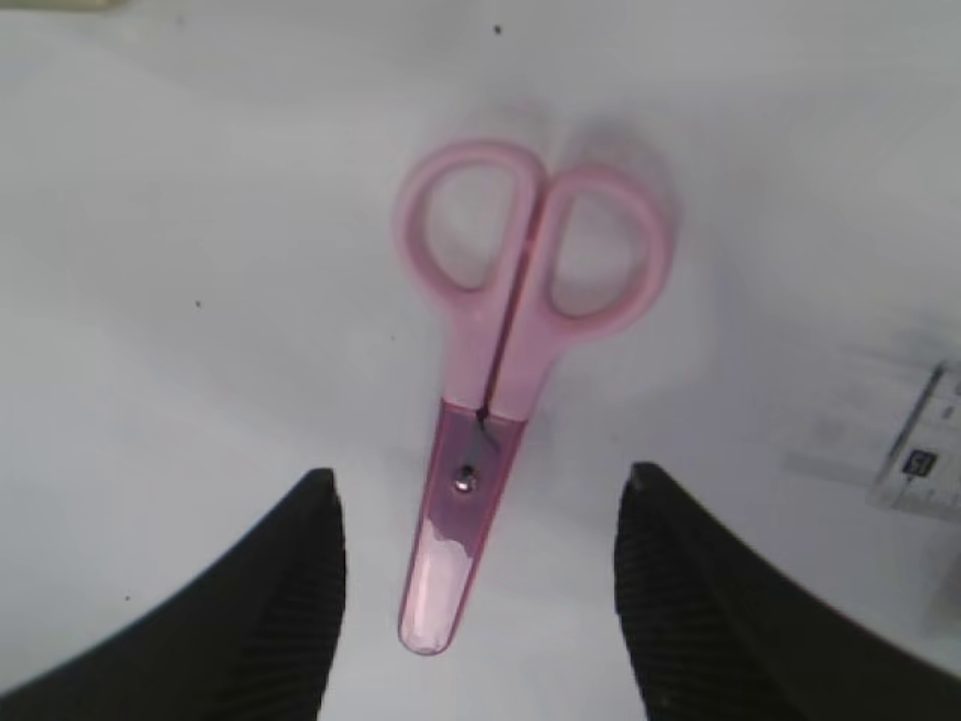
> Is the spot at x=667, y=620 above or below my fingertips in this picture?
below
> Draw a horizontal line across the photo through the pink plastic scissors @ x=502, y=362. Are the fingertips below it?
yes
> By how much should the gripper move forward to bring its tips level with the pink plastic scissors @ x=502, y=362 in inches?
1.5
